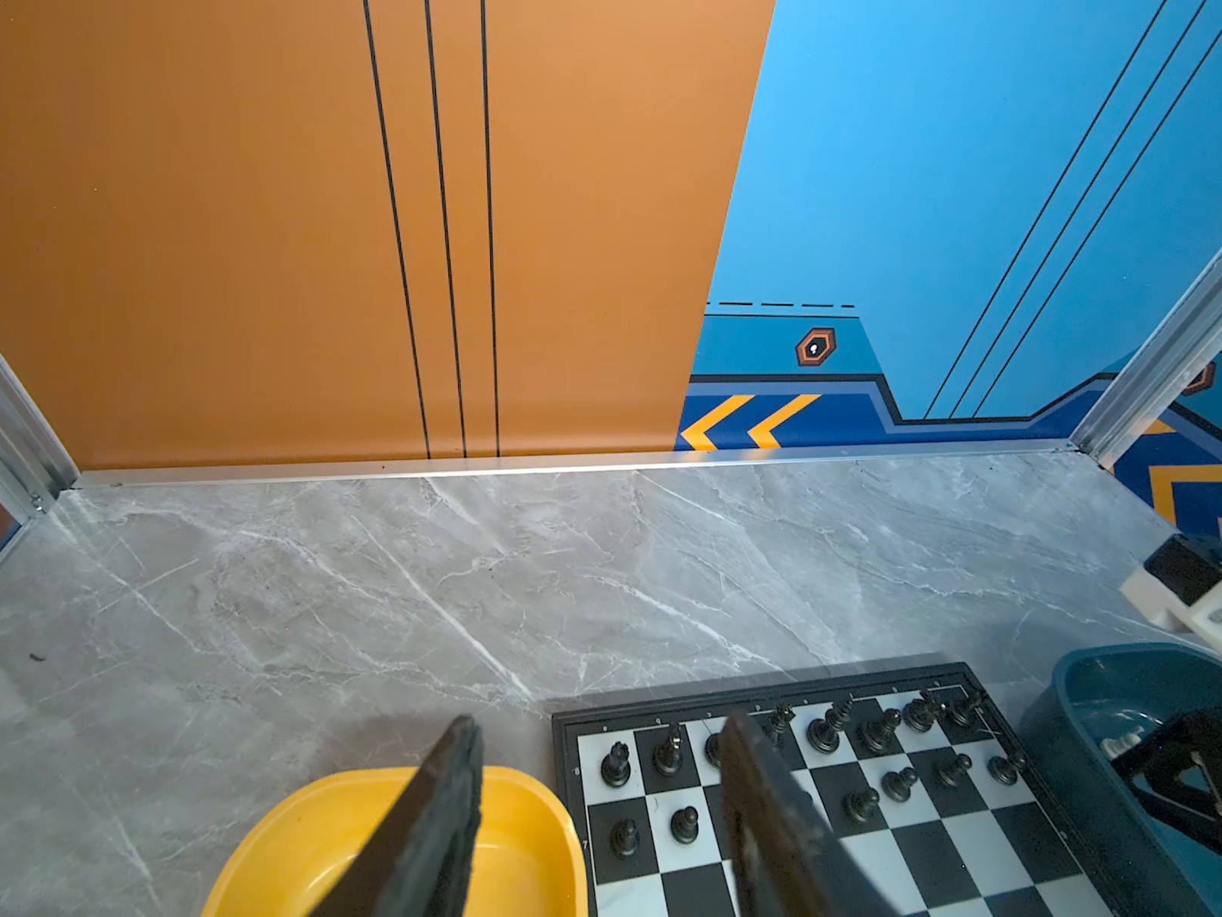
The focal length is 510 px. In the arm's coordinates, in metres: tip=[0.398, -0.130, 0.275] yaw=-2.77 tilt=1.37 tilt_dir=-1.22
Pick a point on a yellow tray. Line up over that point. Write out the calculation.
Yellow tray: pixel (331, 801)
Where the gripper would land: below the image
Error right in the image ≈ -0.110 m
Error up in the image ≈ 0.060 m
Image right, in the arm's axes = (cos(yaw), sin(yaw)) = (cos(-2.77), sin(-2.77)) = (-0.932, -0.363)
Image up, in the arm's axes = (-sin(yaw), cos(yaw)) = (0.363, -0.932)
Move = error right · image right + error up · image up = -0.110 · (-0.932, -0.363) + 0.060 · (0.363, -0.932) = (0.124, -0.016) m
Goal = tip + move = (0.398, -0.130) + (0.124, -0.016) = (0.522, -0.146) m
Distance to move = √(0.124² + (-0.016)²) = 0.125 m
Lined up to begin with (within 0.02 m)? 0.125 ≥ 0.02, so no
